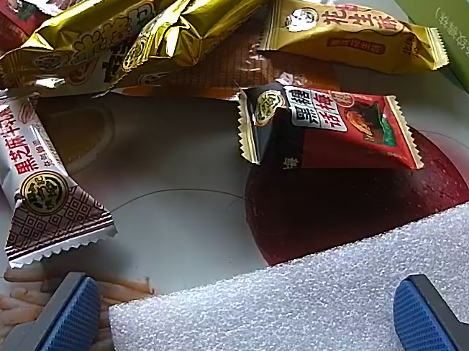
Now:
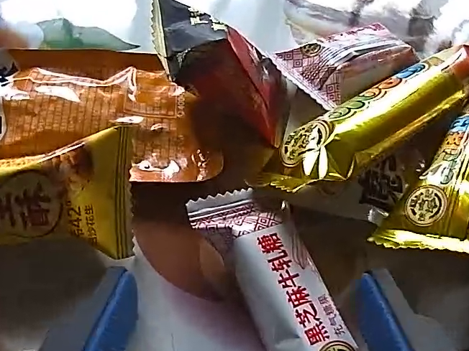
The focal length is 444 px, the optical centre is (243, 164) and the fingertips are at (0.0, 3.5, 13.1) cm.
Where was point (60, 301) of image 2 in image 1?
out of view
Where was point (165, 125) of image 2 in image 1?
out of view
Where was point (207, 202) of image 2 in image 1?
out of view
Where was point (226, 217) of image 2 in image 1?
out of view
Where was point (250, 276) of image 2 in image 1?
out of view
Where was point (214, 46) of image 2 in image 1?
out of view
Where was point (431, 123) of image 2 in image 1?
[157, 1]
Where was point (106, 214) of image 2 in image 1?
out of view
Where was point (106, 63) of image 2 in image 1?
out of view
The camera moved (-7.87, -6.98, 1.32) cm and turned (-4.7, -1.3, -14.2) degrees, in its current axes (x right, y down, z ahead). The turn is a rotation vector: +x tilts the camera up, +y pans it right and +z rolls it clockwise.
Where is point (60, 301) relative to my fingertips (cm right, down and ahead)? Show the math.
Match in image 1: out of view, so can't triangulate
Depth ≈ 11.9 cm
Right of the camera ≈ -5.4 cm
Down from the camera ≈ 4.1 cm
Offset = (right, down, depth) − fingertips = (-5.4, 4.1, 11.9) − (0.0, 3.5, 13.1) = (-5.4, 0.6, -1.2) cm
Between the fingers? no
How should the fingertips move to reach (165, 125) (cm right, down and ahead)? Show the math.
Match in image 1: out of view, so can't triangulate
Depth ≈ 14.8 cm
Right of the camera = (x − centre x) × depth / focal length = (165 − 243) × 14.8 / 444 = -2.6 cm
Down from the camera = (y − centre y) × depth / focal length = (125 − 164) × 14.8 / 444 = -1.3 cm
Offset = (right, down, depth) − fingertips = (-2.6, -1.3, 14.8) − (0.0, 3.5, 13.1) = (-2.6, -4.8, 1.7) cm
Between the fingers? no
